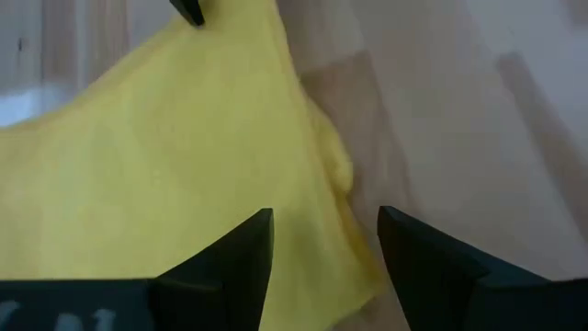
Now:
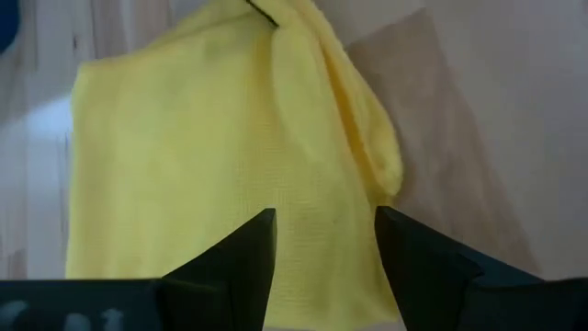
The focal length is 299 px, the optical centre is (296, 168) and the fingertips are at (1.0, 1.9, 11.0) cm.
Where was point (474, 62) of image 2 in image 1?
[405, 103]
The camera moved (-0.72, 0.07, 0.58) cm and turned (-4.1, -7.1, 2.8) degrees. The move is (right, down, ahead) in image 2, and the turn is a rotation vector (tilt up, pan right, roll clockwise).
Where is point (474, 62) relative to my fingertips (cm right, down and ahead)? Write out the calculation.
In image 1: (405, 103)
Lens distortion: small
With the camera's turn undone = (405, 103) rotated by (4.1, 7.1, -2.8) degrees = (448, 69)
Parallax in x = 448 - 474 = -26 px
Pixels from centre = 448 - 296 = 152 px
Depth = (focal length * move right - pixels from centre * move ahead) / parallax = (299 * (-0.72) - 152 * 0.58) / (-26) = (-215.28 - 88.16) / (-26) = -303.44 / (-26) = 11.7 cm
Right of the camera = (x - centre x) * depth / focal length = (474 - 296) * 11.7 / 299 = 7.0 cm
Down from the camera = (y - centre y) * depth / focal length = (62 - 168) * 11.7 / 299 = -4.1 cm
Offset = (right, down, depth) - fingertips = (7.0, -4.1, 11.7) - (1.0, 1.9, 11.0) = (6.0, -6.0, 0.7) cm
Is that point where the fingertips would close? no
